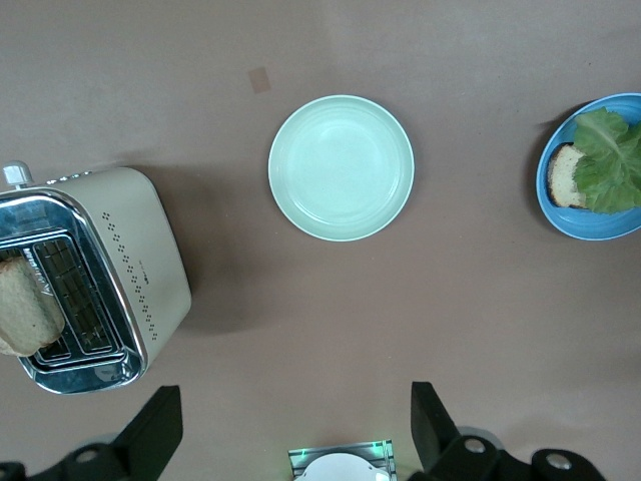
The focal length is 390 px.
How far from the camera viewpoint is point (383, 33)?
0.49m

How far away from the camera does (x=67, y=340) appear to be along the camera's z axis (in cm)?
44.9

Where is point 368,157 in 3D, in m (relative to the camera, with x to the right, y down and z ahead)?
(0.062, -0.121, 0.539)

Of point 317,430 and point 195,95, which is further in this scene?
point 317,430

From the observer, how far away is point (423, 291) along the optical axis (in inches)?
24.12

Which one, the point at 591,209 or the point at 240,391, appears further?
the point at 240,391

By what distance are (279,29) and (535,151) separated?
0.38 m

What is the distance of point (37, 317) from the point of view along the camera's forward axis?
0.43m

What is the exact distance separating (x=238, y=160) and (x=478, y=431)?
0.63 meters

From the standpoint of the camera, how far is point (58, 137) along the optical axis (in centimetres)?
54.7

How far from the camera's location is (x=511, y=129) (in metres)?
0.53

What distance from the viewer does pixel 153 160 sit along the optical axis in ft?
1.82

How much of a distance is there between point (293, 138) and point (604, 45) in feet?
1.36

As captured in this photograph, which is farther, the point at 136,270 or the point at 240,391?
the point at 240,391

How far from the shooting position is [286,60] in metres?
0.51

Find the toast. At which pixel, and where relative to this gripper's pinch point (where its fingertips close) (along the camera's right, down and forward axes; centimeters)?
(25, 305), offset (-31.7, 0.4, 25.8)

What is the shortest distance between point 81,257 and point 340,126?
0.35 meters

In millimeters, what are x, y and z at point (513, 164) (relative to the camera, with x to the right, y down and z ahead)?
(268, -113, 545)
